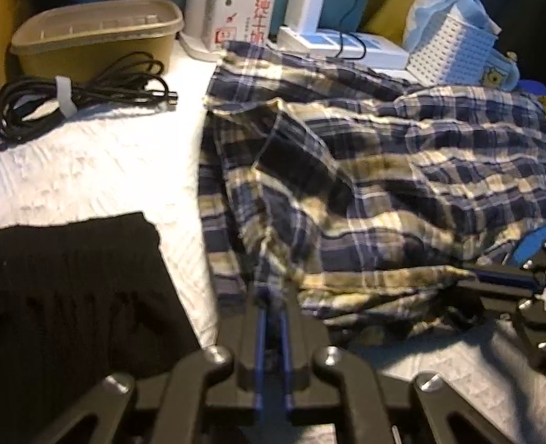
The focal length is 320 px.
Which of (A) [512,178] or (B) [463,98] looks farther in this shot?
(B) [463,98]

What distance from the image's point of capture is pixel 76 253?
0.394 feet

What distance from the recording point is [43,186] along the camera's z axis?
168 mm

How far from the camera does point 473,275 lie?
0.157 metres

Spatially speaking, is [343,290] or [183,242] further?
[183,242]

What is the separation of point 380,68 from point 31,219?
1.412ft

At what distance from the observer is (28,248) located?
117mm

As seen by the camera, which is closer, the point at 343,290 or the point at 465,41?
the point at 343,290

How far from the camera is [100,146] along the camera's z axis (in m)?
0.198

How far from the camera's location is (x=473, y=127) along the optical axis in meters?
0.255

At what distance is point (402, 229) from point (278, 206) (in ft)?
0.227

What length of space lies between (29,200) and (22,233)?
0.049 m

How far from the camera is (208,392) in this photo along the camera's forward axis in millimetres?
68

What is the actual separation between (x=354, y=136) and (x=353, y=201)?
0.046 metres

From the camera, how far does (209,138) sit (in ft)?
0.708

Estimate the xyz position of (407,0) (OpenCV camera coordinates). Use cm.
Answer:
(19.1, -31.1, 34.8)

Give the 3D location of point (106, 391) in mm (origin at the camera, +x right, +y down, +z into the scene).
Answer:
(-39, 40, 60)
